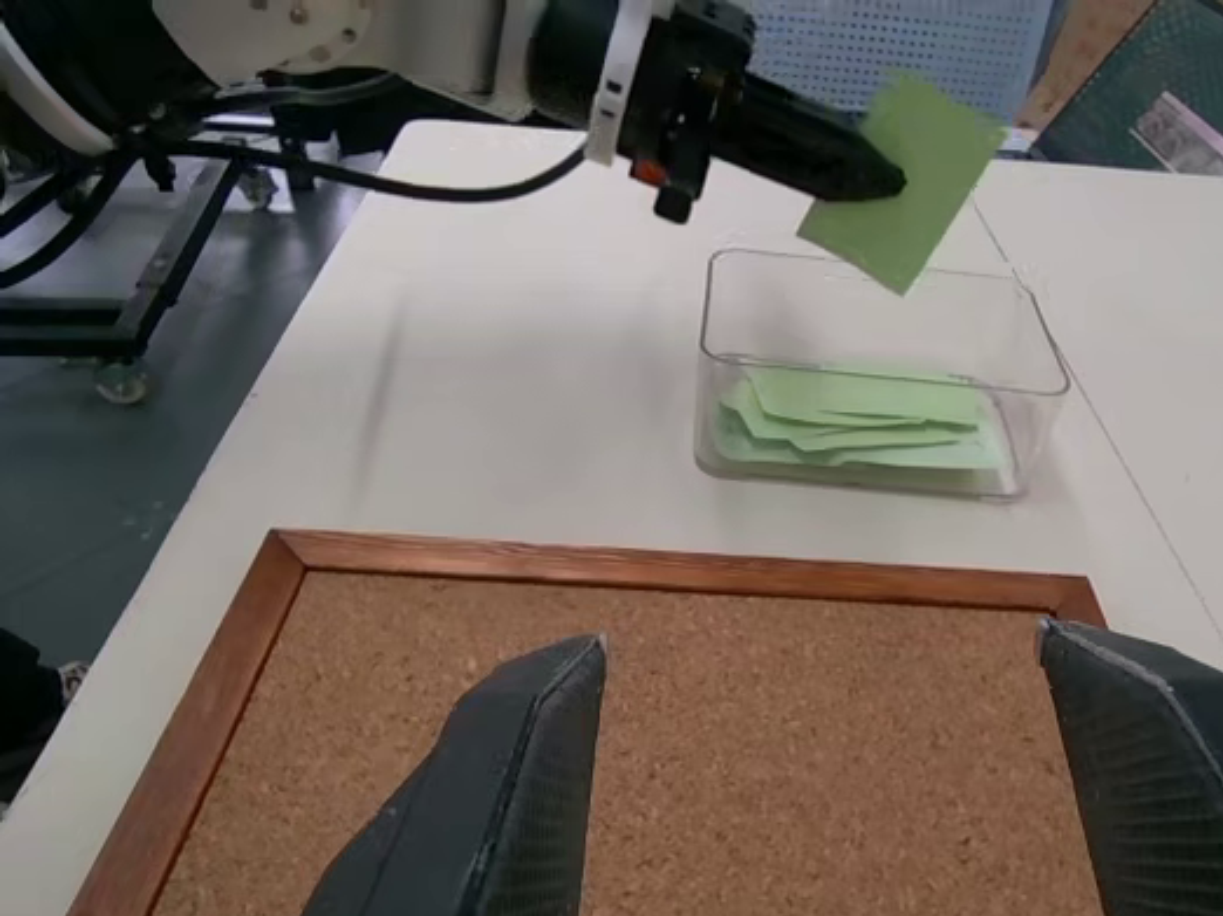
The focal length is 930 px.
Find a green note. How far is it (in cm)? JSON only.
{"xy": [945, 141], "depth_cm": 33.0}
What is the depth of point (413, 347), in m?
0.410
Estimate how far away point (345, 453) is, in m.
0.355
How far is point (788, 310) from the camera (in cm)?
42.1
